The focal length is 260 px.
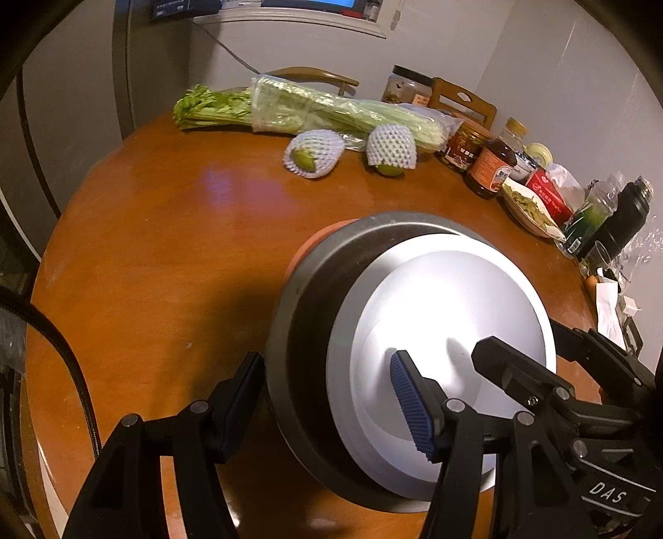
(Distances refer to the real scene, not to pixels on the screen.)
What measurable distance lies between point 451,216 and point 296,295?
26.9cm

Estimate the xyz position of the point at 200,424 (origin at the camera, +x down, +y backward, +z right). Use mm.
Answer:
(42, -63, -40)

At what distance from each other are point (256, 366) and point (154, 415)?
0.087 meters

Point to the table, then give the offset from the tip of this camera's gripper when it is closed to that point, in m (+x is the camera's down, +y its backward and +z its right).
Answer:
(165, 248), offset (-0.068, -0.044, -0.133)

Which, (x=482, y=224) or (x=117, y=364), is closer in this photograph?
(x=117, y=364)

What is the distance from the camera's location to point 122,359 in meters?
0.122

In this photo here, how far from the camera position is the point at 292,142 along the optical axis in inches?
9.16

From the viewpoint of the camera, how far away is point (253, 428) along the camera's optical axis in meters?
0.126

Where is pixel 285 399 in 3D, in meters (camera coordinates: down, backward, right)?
(0.039, -0.083, -0.015)

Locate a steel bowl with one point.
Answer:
(306,331)

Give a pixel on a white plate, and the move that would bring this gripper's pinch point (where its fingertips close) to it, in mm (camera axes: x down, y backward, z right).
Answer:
[435,331], offset (-12, 3, 57)

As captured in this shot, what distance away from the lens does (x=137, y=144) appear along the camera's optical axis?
25.5 centimetres

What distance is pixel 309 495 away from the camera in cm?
11.0

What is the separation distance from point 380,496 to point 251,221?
8.35 inches

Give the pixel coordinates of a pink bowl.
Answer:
(309,244)

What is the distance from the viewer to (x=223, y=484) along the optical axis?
0.337 ft

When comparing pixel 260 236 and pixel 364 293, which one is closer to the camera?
pixel 364 293

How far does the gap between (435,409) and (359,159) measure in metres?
0.321

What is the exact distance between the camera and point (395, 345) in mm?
122

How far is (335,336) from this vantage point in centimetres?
8.2

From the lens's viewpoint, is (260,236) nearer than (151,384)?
No
